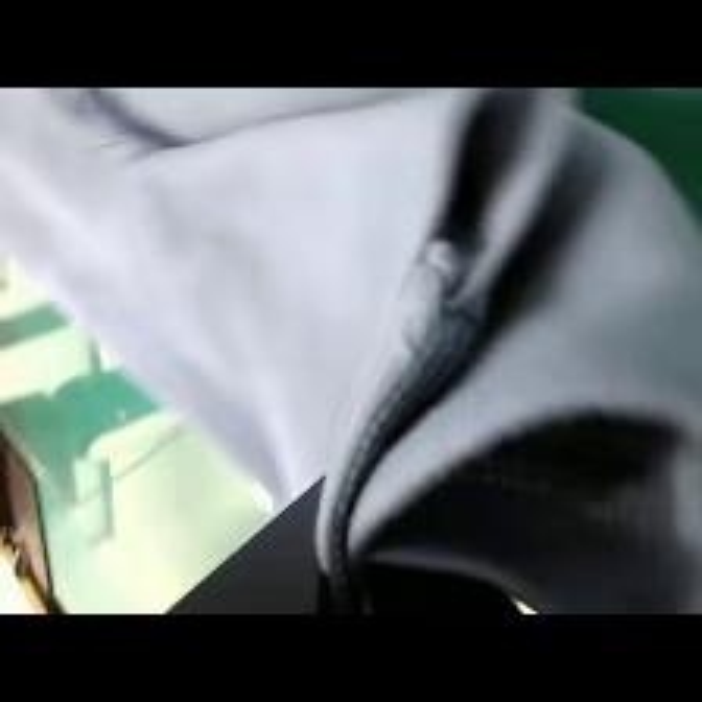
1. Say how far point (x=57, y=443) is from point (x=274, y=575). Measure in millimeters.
~519mm
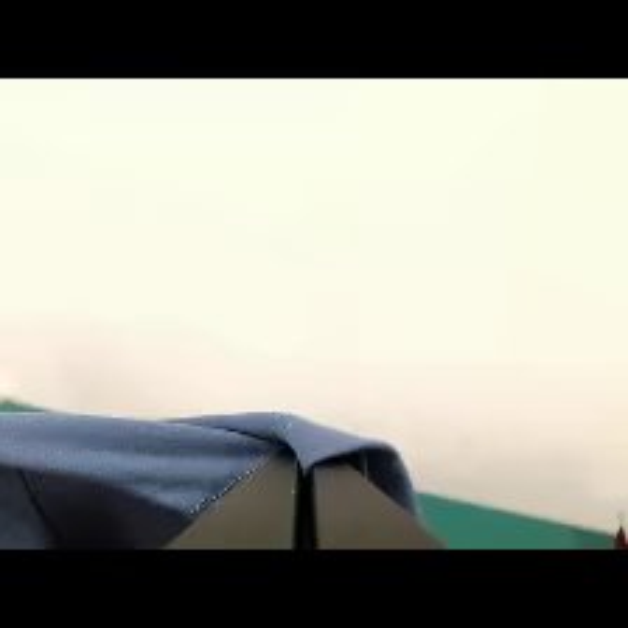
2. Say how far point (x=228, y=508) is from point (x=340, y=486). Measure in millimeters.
~26mm
